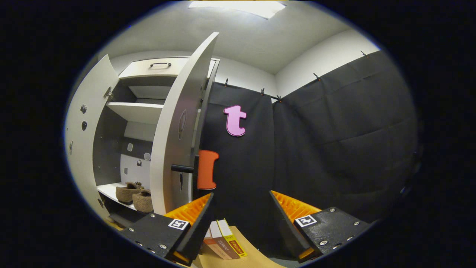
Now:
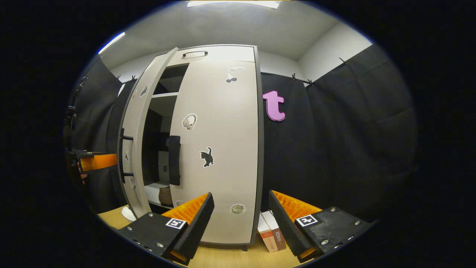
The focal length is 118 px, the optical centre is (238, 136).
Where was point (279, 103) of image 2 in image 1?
[241, 118]
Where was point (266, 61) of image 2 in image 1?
[242, 74]
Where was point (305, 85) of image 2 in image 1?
[273, 100]
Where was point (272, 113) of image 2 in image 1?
[232, 128]
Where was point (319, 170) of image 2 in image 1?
[279, 188]
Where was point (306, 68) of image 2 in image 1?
[281, 83]
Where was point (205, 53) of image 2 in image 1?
[169, 65]
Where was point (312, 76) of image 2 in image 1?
[283, 92]
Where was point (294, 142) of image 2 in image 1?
[252, 158]
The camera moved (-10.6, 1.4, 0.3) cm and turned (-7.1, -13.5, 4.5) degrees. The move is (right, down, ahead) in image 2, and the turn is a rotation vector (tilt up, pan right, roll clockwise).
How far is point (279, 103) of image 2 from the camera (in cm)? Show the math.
Match in image 1: (241, 118)
Lens distortion: too large to triangulate
Depth by eye ≈ 81.3 cm
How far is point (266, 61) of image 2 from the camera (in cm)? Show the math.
Match in image 1: (242, 74)
Lens distortion: too large to triangulate
Depth by eye ≈ 139.1 cm
